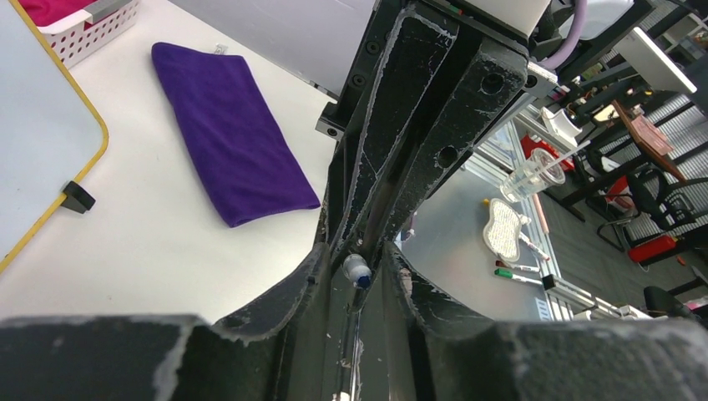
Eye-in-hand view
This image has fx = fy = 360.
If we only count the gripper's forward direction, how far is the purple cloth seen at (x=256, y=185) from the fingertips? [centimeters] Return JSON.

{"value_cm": 23.6}

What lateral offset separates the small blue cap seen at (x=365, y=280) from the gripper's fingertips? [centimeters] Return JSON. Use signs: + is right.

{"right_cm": 0.4}

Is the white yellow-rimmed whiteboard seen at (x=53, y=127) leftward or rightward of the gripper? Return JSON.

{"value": "left"}

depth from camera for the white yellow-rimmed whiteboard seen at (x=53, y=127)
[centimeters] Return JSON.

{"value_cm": 31.5}

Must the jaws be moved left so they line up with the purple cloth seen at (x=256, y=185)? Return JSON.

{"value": true}

